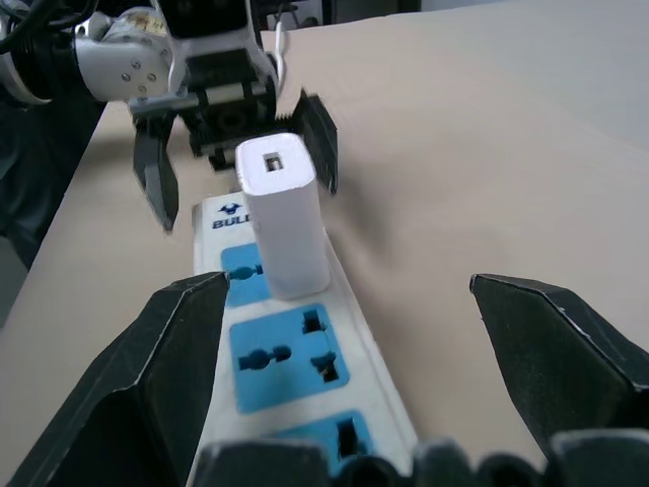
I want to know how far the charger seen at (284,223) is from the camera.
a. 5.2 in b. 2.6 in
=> a. 5.2 in
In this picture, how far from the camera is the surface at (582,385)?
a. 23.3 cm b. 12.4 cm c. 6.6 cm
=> c. 6.6 cm
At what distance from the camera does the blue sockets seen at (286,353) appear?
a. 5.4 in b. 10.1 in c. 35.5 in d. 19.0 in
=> a. 5.4 in
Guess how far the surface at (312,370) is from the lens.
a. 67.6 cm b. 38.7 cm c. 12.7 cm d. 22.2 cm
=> c. 12.7 cm
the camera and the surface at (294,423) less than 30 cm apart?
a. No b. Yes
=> b. Yes
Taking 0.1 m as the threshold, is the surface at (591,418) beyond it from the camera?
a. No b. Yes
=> a. No
